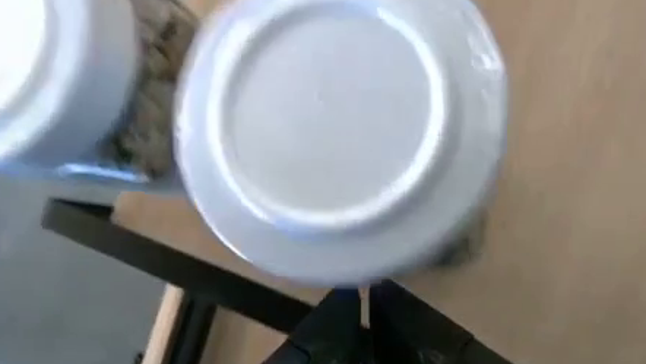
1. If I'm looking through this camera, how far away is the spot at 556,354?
14.4 centimetres
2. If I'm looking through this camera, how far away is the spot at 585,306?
14.4 centimetres
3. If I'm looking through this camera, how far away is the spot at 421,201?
6.6 centimetres
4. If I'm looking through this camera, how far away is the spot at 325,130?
6.9 centimetres
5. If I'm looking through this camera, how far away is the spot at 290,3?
7.0 centimetres
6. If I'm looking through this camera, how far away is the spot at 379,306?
8.9 centimetres
